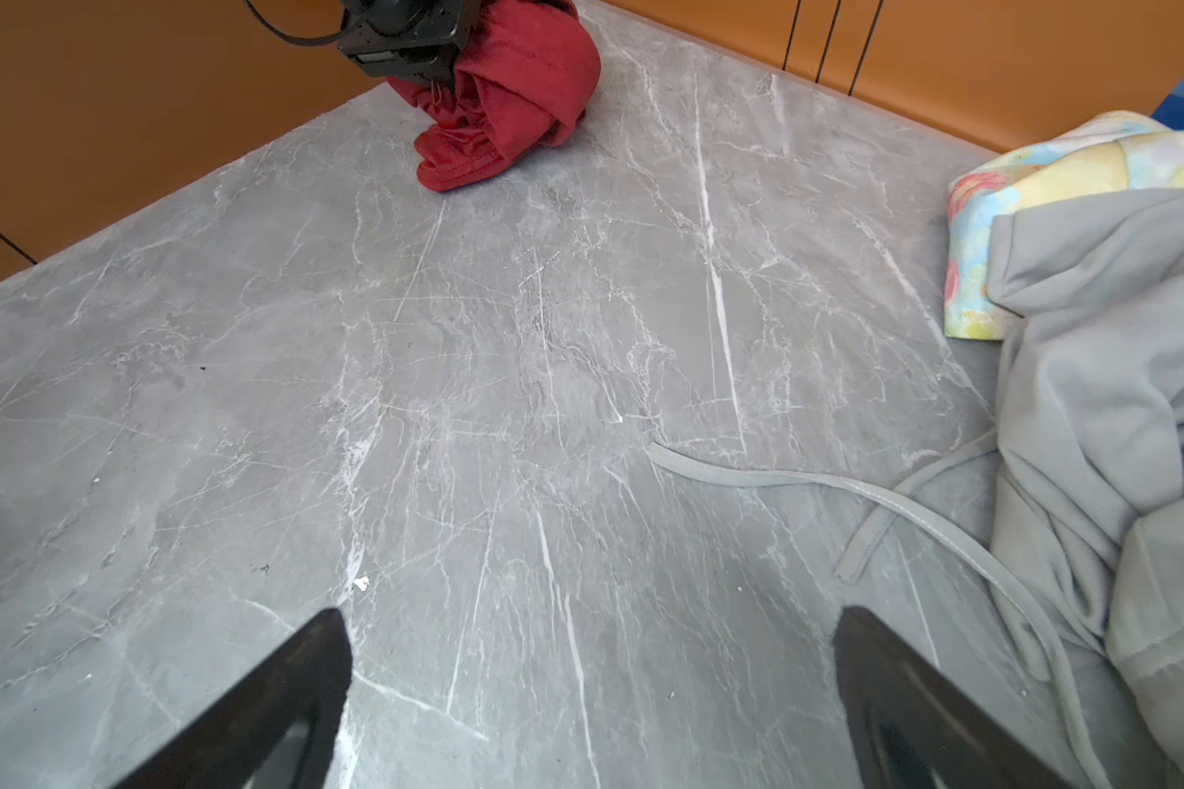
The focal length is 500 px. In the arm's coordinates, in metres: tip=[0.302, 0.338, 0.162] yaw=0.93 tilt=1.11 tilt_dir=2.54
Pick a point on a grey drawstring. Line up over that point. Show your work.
Grey drawstring: pixel (782, 482)
Where the gripper would land: (613, 695)
Gap right in the picture ≈ 0.090 m
Gap up in the picture ≈ 0.085 m
Picture right, in the arm's axes = (cos(yaw), sin(yaw)) = (cos(0.93), sin(0.93)) = (0.598, 0.802)
Picture up, in the arm's axes = (-sin(yaw), cos(yaw)) = (-0.802, 0.598)
Move = gap right · picture right + gap up · picture up = 0.090 · (0.598, 0.802) + 0.085 · (-0.802, 0.598) = (-0.014, 0.123) m
Goal = tip + move = (0.302, 0.338) + (-0.014, 0.123) = (0.288, 0.461) m
Length of the move = √((-0.014)² + 0.123²) = 0.124 m
Lined up before the move (within 0.02 m)? 0.124 ≥ 0.02, so no
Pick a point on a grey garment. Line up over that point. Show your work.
Grey garment: pixel (1165, 378)
Where the gripper would land: (613, 695)
Gap right in the picture ≈ 0.234 m
Gap up in the picture ≈ 0.095 m
Picture right, in the arm's axes = (cos(yaw), sin(yaw)) = (cos(0.93), sin(0.93)) = (0.598, 0.802)
Picture up, in the arm's axes = (-sin(yaw), cos(yaw)) = (-0.802, 0.598)
Move = gap right · picture right + gap up · picture up = 0.234 · (0.598, 0.802) + 0.095 · (-0.802, 0.598) = (0.064, 0.244) m
Goal = tip + move = (0.302, 0.338) + (0.064, 0.244) = (0.366, 0.582) m
Length of the move = √(0.064² + 0.244²) = 0.252 m
Lined up before the move (within 0.02 m)? 0.252 ≥ 0.02, so no
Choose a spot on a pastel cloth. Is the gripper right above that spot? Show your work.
Pastel cloth: pixel (1051, 171)
Where the gripper would land: (613, 695)
Gap right in the picture ≈ 0.242 m
Gap up in the picture ≈ 0.209 m
Picture right, in the arm's axes = (cos(yaw), sin(yaw)) = (cos(0.93), sin(0.93)) = (0.598, 0.802)
Picture up, in the arm's axes = (-sin(yaw), cos(yaw)) = (-0.802, 0.598)
Move = gap right · picture right + gap up · picture up = 0.242 · (0.598, 0.802) + 0.209 · (-0.802, 0.598) = (-0.023, 0.319) m
Goal = tip + move = (0.302, 0.338) + (-0.023, 0.319) = (0.279, 0.657) m
Length of the move = √((-0.023)² + 0.319²) = 0.320 m
Lined up (within 0.02 m)? 0.320 ≥ 0.02, so no
